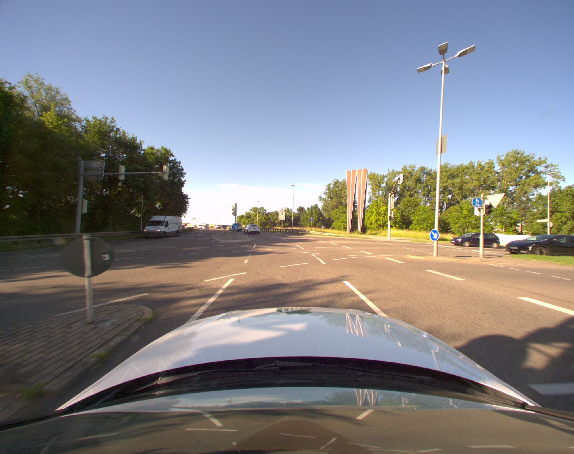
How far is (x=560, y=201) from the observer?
45.9m

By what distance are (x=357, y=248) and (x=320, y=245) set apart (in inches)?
115

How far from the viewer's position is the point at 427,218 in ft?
202

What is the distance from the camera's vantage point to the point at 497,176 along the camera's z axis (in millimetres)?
60850

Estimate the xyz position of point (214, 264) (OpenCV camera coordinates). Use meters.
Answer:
(-3.12, 1.55, 8.74)

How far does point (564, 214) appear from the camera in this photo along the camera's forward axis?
1742 inches

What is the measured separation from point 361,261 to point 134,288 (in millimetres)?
7991

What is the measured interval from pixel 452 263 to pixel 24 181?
2594 centimetres

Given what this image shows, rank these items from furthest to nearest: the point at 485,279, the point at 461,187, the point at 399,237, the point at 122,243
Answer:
the point at 461,187 → the point at 399,237 → the point at 122,243 → the point at 485,279

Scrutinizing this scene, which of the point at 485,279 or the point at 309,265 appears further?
the point at 309,265

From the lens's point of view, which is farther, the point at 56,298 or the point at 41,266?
the point at 41,266

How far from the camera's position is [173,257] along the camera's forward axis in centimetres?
1013

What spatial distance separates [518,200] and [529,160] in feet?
36.8

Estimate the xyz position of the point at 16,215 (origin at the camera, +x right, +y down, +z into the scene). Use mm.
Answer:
(-20330, -751, 15933)

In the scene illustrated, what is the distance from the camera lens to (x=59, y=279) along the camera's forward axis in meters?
5.82

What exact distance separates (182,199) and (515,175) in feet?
284

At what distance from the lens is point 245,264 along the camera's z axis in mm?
8558

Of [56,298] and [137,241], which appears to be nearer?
[56,298]

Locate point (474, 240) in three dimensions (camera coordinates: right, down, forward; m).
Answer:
(17.70, 1.39, 20.75)

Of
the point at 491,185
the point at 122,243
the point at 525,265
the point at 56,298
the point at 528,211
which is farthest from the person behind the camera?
the point at 491,185

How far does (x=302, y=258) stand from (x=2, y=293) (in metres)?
8.97

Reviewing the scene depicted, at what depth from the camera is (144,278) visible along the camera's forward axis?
615 cm

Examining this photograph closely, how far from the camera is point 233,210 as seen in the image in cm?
2076
